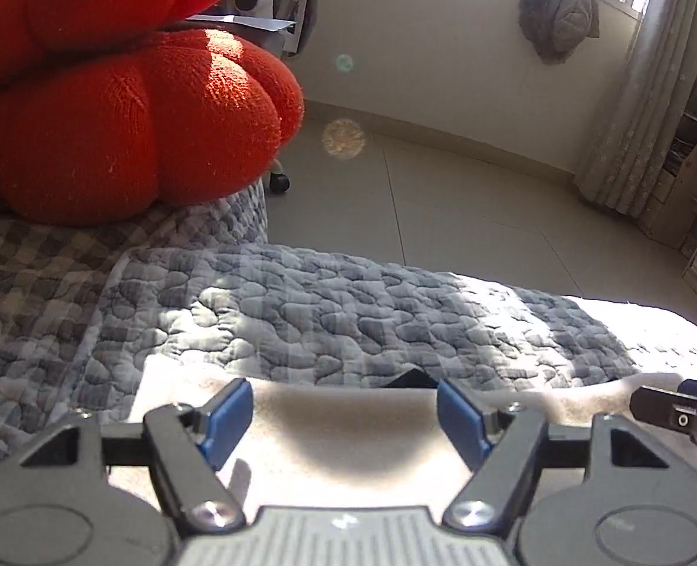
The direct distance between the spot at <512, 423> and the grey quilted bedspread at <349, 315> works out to 7.6 inches.
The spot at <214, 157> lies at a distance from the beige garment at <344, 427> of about 8.6 inches.
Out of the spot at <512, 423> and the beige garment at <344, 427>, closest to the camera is the spot at <512, 423>.
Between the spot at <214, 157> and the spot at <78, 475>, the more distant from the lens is the spot at <214, 157>.
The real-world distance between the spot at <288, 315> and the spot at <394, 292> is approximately 3.5 inches.
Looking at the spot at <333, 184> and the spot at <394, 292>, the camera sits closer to the spot at <394, 292>.
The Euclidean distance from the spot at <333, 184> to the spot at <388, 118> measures 30.8 inches.
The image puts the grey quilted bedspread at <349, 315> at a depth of 10.9 inches.
